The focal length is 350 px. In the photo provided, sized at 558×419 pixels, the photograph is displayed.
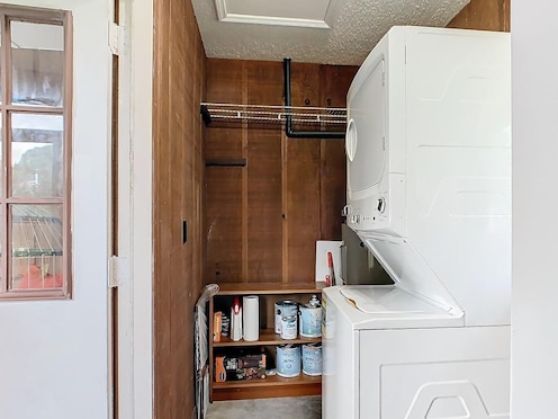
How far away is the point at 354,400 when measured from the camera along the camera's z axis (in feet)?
4.09

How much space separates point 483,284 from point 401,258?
1.15 feet

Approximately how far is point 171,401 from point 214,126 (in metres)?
1.91

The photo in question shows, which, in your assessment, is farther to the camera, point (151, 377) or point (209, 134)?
point (209, 134)

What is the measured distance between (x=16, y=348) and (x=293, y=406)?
5.59 feet

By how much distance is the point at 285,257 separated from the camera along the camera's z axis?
2.73 m

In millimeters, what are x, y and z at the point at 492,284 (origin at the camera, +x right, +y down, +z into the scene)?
(850, 299, 1323)

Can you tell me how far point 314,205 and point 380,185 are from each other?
1.36m

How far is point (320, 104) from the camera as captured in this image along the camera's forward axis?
279cm

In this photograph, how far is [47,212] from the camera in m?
1.38

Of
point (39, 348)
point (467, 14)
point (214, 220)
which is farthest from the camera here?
point (214, 220)

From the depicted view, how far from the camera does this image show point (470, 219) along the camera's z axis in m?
1.34

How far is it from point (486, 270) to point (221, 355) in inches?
75.2

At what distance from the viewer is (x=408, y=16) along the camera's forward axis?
2091 mm

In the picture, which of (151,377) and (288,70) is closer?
(151,377)

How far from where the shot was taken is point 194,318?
2125mm

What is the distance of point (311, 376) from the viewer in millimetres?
2388

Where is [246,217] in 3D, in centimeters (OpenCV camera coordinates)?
(-25, 7, 273)

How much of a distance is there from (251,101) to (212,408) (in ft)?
7.35

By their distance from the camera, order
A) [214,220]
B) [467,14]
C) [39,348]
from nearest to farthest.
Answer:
[39,348], [467,14], [214,220]

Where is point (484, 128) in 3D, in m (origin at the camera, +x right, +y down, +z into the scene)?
(0.81, -0.32, 1.35)

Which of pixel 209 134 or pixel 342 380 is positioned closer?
pixel 342 380

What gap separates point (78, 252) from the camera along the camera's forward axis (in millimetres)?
1288
